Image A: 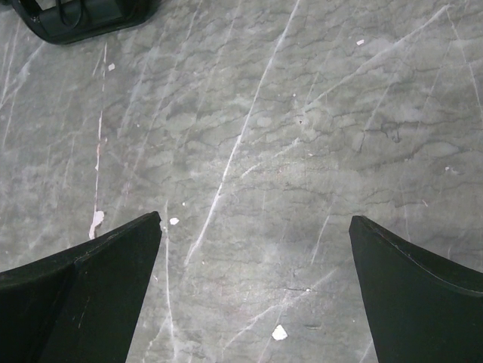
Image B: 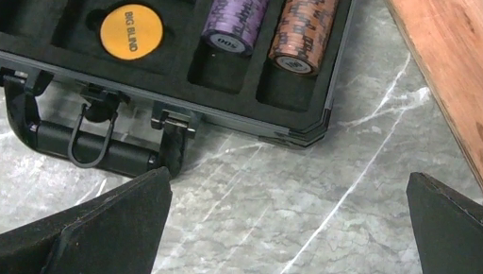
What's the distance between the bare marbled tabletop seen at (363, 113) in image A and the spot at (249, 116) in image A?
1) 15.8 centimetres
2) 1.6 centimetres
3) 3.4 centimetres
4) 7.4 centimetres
4)
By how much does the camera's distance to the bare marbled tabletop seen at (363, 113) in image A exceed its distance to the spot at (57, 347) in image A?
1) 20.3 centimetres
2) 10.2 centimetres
2)
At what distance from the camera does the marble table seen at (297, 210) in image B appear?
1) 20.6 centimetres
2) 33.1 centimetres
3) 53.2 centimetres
2)
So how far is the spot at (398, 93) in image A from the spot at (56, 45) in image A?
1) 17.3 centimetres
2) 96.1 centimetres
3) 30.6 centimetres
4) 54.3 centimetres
3)
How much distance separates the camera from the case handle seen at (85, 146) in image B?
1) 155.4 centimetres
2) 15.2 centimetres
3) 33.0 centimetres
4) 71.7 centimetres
3)
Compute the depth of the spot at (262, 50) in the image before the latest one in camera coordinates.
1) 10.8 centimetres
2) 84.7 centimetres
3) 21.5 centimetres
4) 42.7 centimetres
3)
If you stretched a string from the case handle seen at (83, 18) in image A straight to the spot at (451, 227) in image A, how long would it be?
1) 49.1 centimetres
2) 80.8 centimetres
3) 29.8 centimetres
3)
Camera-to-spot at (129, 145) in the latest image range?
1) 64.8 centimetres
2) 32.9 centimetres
2)
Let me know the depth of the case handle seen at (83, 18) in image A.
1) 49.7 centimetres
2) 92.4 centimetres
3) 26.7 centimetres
3)
